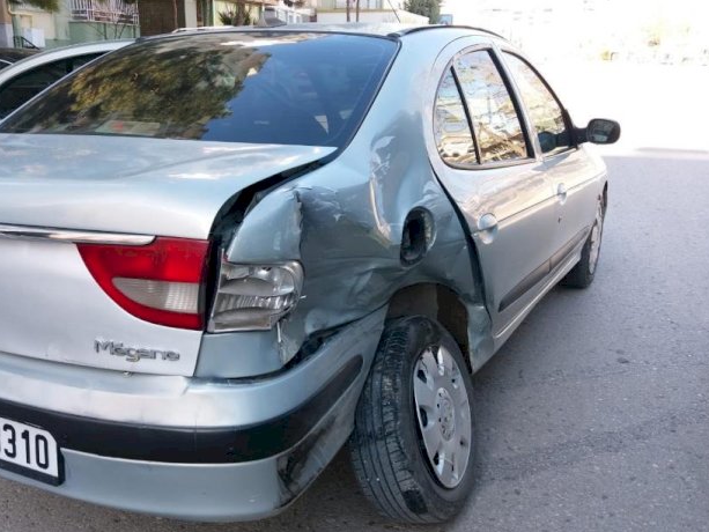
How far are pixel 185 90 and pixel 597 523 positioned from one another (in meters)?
2.11

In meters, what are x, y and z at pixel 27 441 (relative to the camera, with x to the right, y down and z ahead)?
(-0.86, 0.46, 2.01)

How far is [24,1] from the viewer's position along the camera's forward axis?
12.3 meters

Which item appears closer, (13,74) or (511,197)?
(511,197)

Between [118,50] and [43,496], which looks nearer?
[43,496]

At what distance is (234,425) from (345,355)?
0.45m

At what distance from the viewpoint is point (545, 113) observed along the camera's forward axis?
4.16m

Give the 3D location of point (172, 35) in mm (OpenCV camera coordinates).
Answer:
(-814, -1033, 3504)

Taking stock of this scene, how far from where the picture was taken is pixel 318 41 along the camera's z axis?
307cm

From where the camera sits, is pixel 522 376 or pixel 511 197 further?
pixel 522 376

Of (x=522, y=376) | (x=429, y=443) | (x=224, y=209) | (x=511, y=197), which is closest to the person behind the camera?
(x=224, y=209)

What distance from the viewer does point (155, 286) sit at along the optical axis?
1.86m

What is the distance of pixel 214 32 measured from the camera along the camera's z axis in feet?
11.0

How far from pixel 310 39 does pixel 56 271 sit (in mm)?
1591

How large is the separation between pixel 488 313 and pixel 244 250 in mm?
1464

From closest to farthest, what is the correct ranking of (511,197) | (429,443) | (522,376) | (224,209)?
1. (224,209)
2. (429,443)
3. (511,197)
4. (522,376)

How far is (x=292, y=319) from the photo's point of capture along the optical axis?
1.95m

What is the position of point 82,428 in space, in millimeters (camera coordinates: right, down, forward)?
(-675, 403, 1909)

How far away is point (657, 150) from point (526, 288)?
9662mm

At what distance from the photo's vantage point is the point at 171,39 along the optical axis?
3.36 m

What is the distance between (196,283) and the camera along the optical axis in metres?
1.84

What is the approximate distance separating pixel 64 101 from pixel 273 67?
2.82 ft

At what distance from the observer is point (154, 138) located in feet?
8.16
